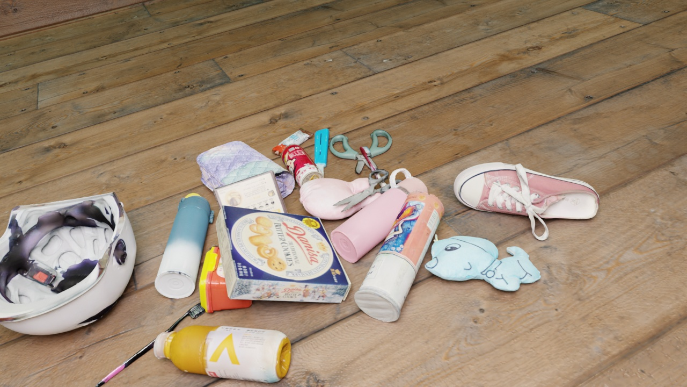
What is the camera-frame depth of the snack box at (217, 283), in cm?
78.7
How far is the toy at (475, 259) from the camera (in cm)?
77.0
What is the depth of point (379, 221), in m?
0.833
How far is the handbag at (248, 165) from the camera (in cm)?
102.5
